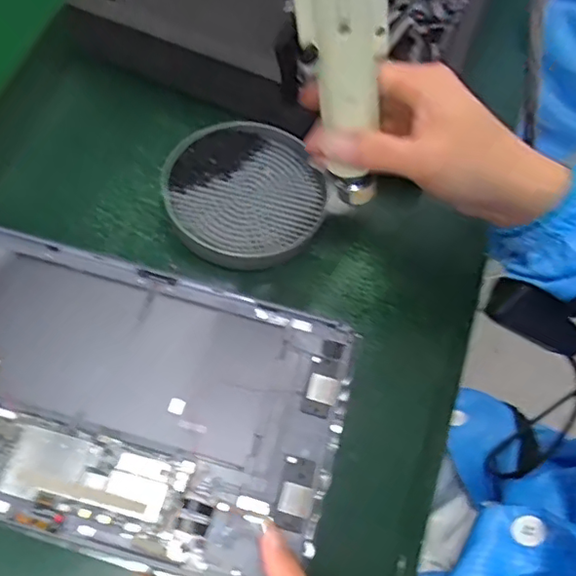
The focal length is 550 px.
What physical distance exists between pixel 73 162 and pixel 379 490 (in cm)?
32.3

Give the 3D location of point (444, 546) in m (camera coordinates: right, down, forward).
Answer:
(0.126, 0.208, 0.428)

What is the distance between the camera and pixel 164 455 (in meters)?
0.296

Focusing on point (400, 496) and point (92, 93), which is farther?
point (92, 93)

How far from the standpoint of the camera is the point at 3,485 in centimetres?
27.6

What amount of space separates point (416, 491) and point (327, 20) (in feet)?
0.848

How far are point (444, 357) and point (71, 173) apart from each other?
0.984ft

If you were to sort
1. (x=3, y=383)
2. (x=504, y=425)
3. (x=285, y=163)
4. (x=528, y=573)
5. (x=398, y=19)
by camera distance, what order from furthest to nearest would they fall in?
(x=504, y=425), (x=398, y=19), (x=285, y=163), (x=528, y=573), (x=3, y=383)

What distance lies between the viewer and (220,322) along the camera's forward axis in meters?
0.342

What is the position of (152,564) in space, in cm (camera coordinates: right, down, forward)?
(-7.0, 14.3, 26.6)

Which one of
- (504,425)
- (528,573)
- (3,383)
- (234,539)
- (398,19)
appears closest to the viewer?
(234,539)

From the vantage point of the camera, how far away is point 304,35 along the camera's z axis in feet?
0.970

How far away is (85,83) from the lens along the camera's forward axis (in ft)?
1.490

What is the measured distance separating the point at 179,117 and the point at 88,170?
0.086m

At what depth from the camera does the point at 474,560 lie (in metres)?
0.347

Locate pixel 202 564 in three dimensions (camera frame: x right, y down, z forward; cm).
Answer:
(-4.5, 14.5, 27.0)

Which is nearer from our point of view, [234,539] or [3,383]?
[234,539]

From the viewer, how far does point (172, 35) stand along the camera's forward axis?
44.0cm

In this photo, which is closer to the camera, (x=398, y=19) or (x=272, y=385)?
(x=272, y=385)

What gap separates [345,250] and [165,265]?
12.9 cm

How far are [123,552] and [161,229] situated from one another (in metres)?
0.221

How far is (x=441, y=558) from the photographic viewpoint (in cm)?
41.5

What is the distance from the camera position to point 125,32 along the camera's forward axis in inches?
17.29
